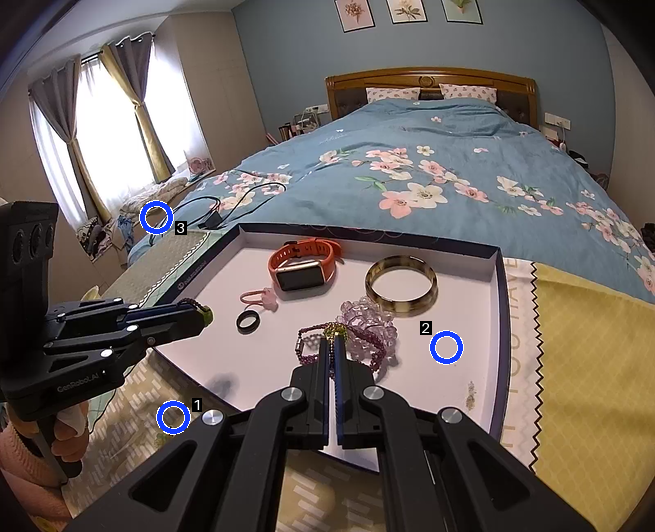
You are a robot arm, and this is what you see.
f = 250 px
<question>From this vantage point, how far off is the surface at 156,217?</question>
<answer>About 1.692 metres.</answer>
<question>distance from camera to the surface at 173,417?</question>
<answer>About 0.152 metres.</answer>
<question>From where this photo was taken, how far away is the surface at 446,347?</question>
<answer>About 0.159 metres.</answer>
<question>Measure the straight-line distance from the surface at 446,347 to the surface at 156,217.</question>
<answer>About 2.245 metres.</answer>
